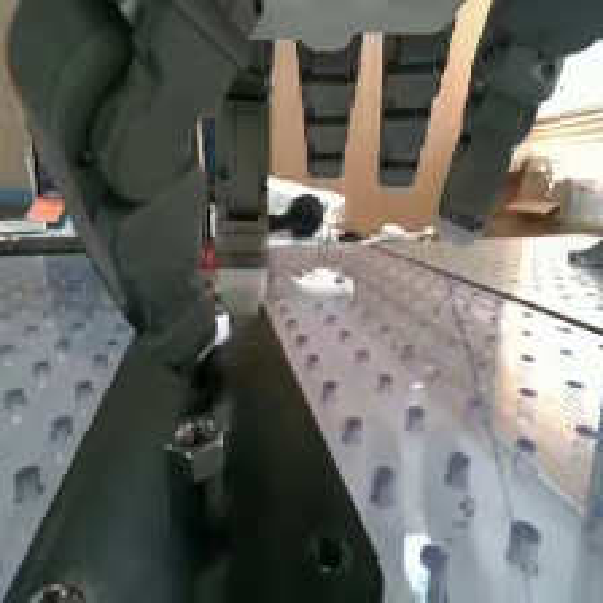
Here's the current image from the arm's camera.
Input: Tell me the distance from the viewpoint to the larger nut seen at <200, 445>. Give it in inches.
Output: Roughly 3.1 in.
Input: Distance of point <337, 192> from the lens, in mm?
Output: Roughly 2665 mm.
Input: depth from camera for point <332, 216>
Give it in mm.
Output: Roughly 1240 mm.
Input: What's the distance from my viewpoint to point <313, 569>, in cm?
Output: Roughly 7.1 cm.
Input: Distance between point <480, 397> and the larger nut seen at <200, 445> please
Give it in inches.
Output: Roughly 4.4 in.
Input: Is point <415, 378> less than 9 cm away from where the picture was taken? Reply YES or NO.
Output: NO.
